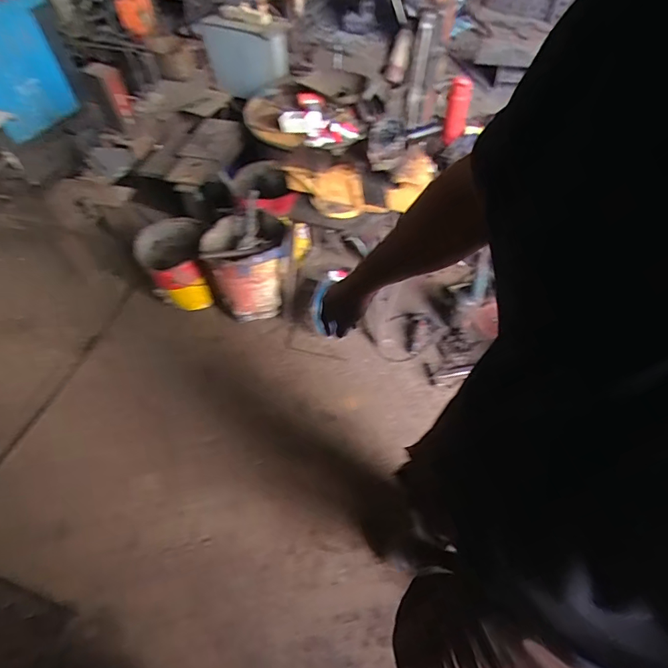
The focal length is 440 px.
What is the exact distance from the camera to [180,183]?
171.1 centimetres

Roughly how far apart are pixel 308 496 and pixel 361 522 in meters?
0.176

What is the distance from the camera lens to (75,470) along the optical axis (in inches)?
55.83

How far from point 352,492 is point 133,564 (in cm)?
65.6

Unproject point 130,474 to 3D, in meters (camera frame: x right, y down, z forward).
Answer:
(-0.645, 0.445, 1.402)

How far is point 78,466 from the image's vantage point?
1.422 m

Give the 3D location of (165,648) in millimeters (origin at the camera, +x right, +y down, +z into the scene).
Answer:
(-437, 816, 1147)

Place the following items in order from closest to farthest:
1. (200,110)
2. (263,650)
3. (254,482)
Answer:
(263,650)
(254,482)
(200,110)

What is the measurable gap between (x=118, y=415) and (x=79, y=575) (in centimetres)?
47.6

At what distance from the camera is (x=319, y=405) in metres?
1.532

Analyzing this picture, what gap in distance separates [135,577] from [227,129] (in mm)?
1652

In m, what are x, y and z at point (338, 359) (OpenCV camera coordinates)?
(0.016, 0.094, 1.647)

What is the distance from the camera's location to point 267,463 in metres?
1.418

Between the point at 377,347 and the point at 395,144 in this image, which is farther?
the point at 377,347

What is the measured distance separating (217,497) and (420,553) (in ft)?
2.036

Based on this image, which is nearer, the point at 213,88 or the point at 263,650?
the point at 263,650

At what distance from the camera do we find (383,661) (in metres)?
1.105

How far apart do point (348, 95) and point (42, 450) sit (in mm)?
1804

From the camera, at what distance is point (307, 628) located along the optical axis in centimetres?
117.6

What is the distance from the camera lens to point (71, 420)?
1.494 meters

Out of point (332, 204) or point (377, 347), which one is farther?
point (377, 347)

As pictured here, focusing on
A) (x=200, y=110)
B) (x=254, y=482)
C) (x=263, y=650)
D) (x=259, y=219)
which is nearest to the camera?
(x=263, y=650)

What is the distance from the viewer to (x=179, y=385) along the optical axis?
1.572 m
